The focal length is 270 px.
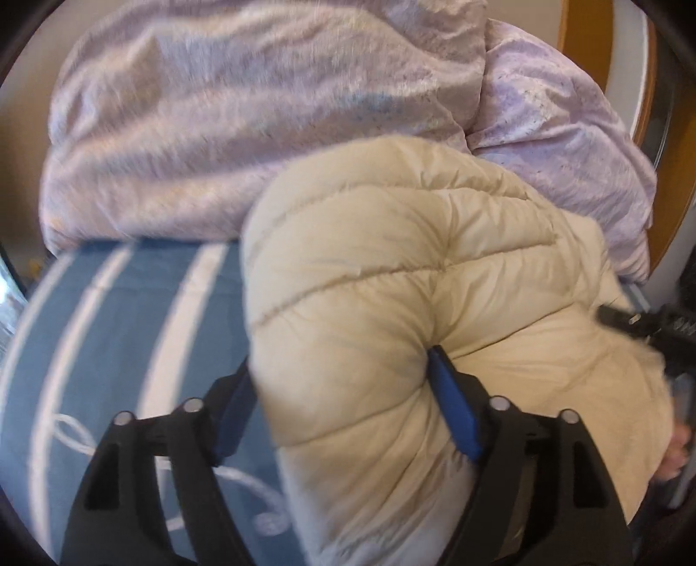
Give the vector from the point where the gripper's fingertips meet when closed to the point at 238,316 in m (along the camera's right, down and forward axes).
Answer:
(-0.086, -0.009, 0.070)

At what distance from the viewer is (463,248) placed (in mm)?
126

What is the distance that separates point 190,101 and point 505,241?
30.2 cm

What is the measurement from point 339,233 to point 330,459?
0.092 metres

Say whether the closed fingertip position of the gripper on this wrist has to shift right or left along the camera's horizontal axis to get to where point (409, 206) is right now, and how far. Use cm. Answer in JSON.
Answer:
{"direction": "right", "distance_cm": 3.1}

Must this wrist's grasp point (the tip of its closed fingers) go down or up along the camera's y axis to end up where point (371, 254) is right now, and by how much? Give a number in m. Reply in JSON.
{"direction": "up", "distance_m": 0.047}

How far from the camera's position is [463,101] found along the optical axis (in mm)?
232

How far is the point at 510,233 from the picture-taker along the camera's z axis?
0.132 meters

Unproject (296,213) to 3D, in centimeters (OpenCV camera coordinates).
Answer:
(-2.6, -3.5, 13.1)

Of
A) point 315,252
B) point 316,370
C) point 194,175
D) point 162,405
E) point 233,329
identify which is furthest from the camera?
point 194,175

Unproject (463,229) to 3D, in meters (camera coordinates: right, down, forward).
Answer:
(0.060, -0.028, 0.128)

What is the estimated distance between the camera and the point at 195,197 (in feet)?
0.752

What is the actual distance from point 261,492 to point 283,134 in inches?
11.12

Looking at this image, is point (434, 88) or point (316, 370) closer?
point (316, 370)

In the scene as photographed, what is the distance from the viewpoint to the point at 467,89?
0.220 meters

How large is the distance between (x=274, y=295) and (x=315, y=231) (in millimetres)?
35

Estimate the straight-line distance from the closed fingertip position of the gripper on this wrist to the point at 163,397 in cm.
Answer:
13.5

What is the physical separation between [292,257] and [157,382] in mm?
143

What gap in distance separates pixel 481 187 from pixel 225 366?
0.208 m

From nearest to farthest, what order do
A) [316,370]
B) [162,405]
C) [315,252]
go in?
1. [316,370]
2. [315,252]
3. [162,405]

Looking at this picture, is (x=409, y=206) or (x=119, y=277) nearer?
(x=409, y=206)

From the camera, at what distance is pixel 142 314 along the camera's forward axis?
0.611 ft

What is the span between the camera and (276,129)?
21.6 centimetres

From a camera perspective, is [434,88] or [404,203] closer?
[404,203]

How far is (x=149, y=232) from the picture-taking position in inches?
9.04

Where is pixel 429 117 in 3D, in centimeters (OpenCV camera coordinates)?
(8.6, -17.2, 22.9)

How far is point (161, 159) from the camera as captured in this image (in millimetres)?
206
